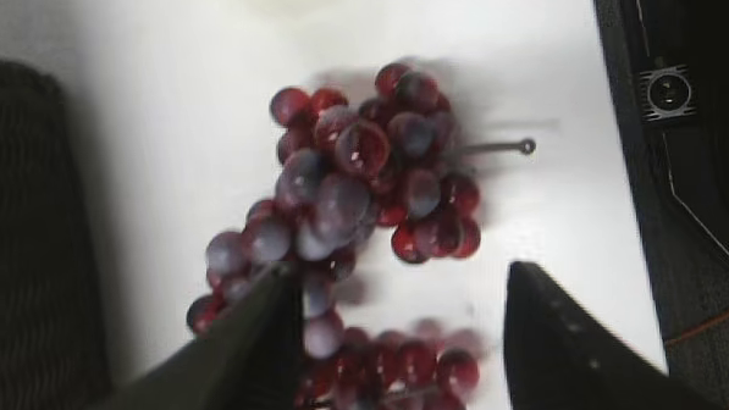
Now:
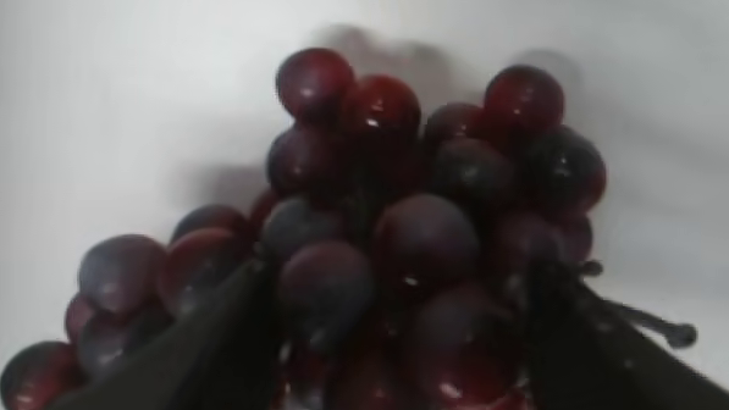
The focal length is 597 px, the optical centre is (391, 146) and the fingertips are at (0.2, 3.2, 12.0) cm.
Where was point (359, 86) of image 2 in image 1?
[311, 98]
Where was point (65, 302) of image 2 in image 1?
[203, 274]
